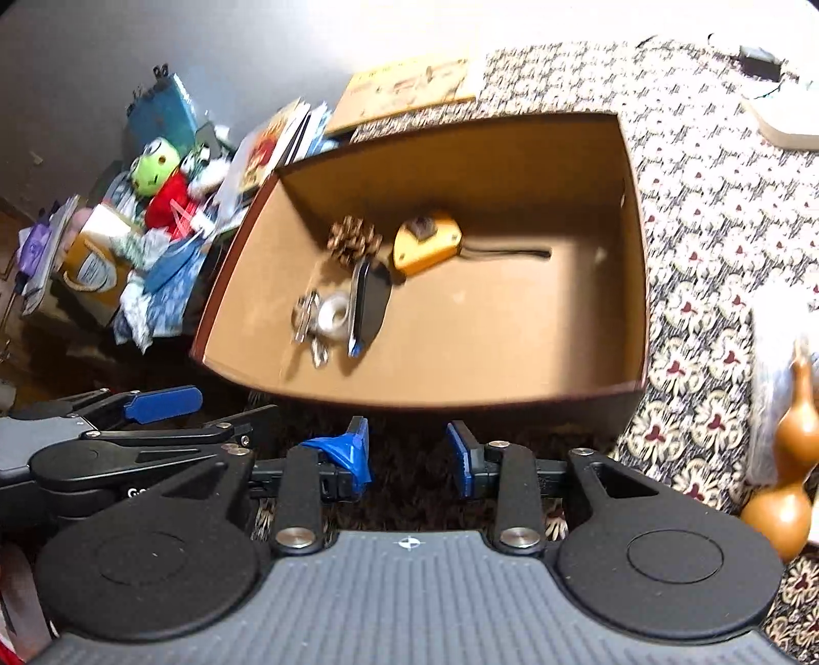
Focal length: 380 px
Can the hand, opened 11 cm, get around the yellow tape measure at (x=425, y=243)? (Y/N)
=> Y
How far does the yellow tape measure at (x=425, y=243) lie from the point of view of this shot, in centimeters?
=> 34 cm
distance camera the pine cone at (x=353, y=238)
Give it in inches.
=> 14 in
